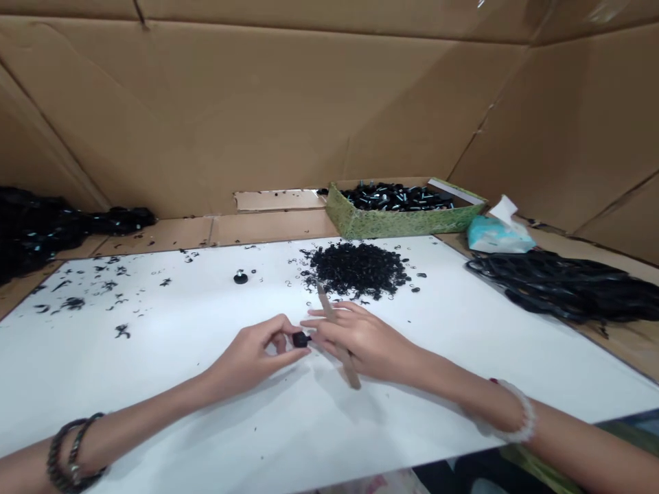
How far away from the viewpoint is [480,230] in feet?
1.668

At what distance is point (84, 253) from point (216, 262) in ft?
0.922

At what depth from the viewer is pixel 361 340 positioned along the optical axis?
222mm

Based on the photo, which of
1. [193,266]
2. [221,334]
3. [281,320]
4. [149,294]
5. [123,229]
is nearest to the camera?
[281,320]

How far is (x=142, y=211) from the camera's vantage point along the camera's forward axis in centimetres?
43.0

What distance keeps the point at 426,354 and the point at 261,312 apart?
221mm

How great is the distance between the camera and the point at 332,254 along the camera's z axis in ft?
1.449

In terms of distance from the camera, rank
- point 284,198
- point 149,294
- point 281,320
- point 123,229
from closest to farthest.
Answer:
point 281,320 → point 149,294 → point 123,229 → point 284,198

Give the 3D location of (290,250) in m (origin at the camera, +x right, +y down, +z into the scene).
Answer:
(-0.087, 0.011, 0.467)

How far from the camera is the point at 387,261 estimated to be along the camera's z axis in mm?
450

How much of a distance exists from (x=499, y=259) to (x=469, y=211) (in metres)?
0.144

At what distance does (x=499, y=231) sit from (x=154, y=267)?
69.8cm

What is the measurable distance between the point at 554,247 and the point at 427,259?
10.49 inches

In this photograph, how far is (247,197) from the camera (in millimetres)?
653

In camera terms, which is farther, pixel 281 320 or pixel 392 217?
pixel 392 217

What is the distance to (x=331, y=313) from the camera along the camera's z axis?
262 mm

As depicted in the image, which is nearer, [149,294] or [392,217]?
[149,294]

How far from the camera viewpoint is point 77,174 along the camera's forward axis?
1.196ft

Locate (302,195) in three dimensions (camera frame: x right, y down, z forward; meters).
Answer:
(-0.097, -0.240, 0.746)

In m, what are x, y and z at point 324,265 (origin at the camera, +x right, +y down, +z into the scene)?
(-0.011, 0.048, 0.419)

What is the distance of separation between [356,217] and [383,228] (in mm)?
82

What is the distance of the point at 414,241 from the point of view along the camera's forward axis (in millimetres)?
558

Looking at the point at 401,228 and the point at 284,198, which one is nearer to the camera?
the point at 401,228
